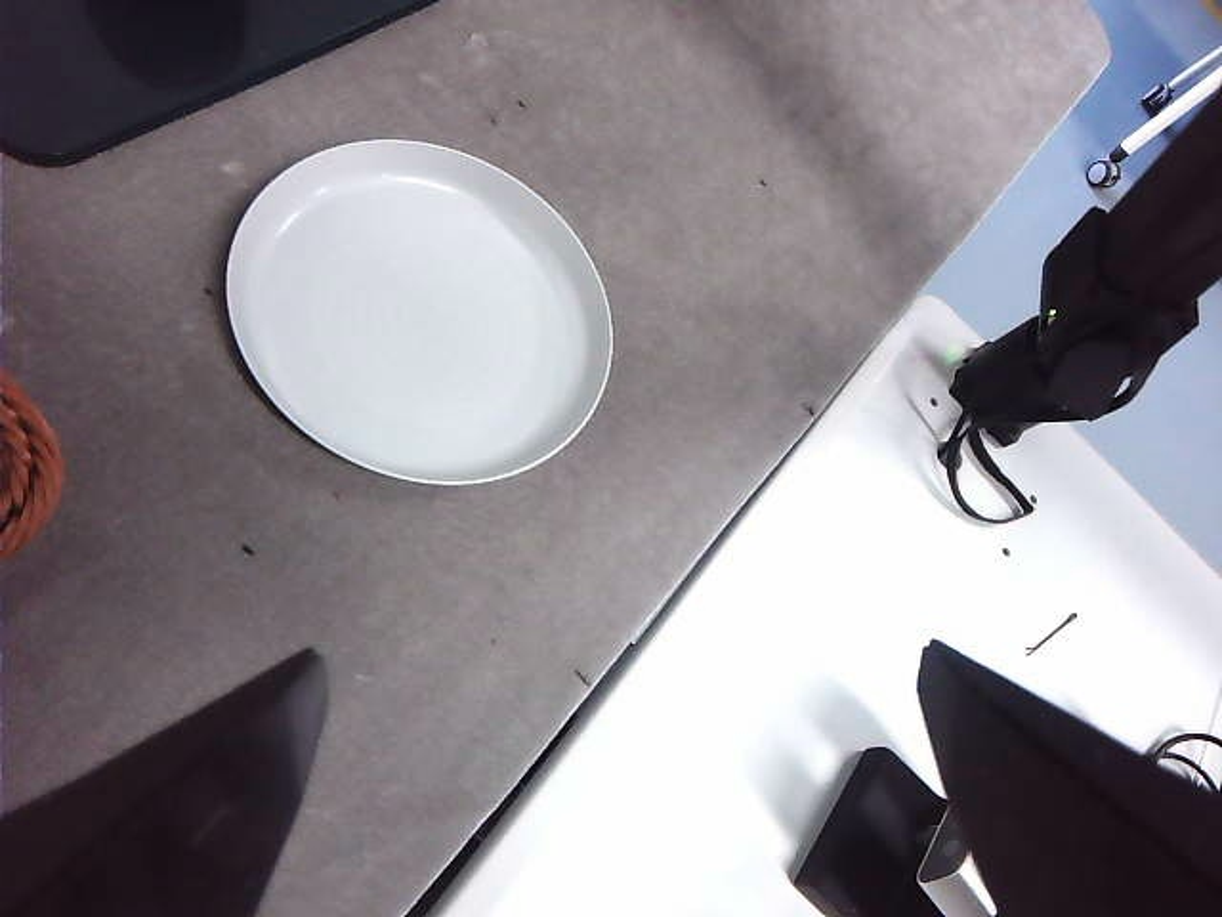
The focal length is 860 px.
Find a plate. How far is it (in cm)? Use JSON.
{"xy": [422, 314], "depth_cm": 43.6}
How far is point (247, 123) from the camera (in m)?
0.436
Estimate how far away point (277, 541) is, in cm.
37.6
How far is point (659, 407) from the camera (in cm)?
48.1
